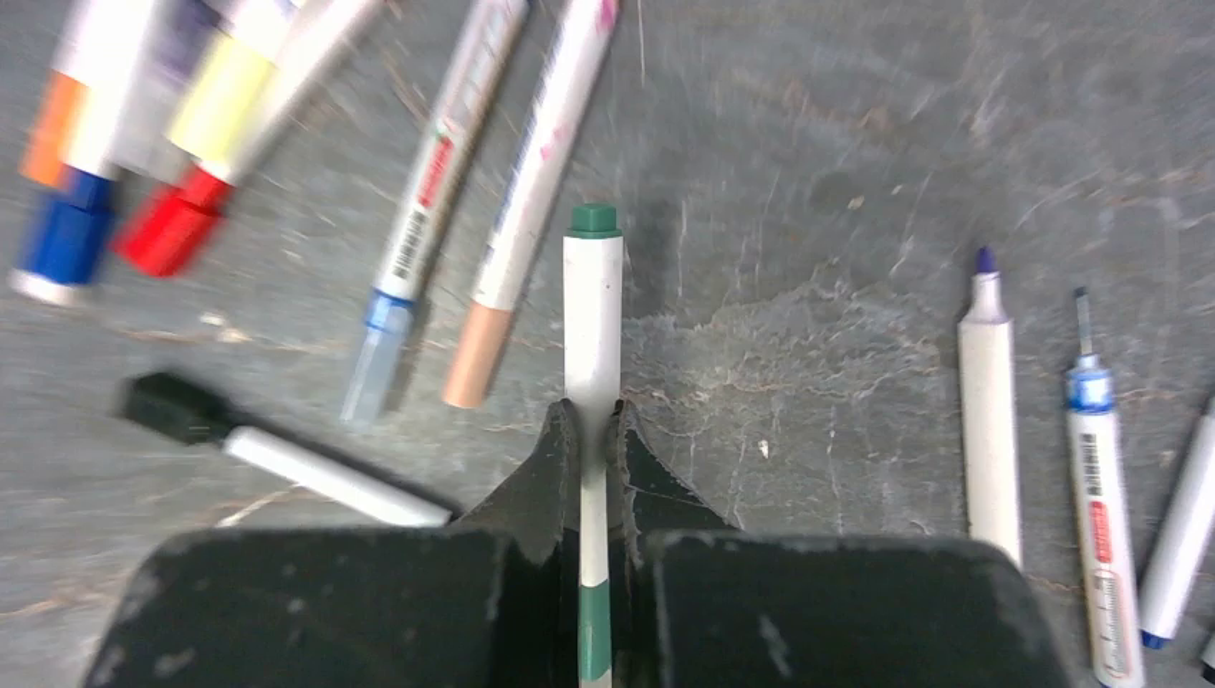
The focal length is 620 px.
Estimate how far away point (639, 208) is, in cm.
17.4
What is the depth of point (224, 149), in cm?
16.0
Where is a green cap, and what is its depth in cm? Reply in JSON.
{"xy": [592, 225], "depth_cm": 13.2}
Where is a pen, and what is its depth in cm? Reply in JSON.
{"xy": [529, 178], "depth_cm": 16.9}
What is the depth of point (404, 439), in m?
0.19
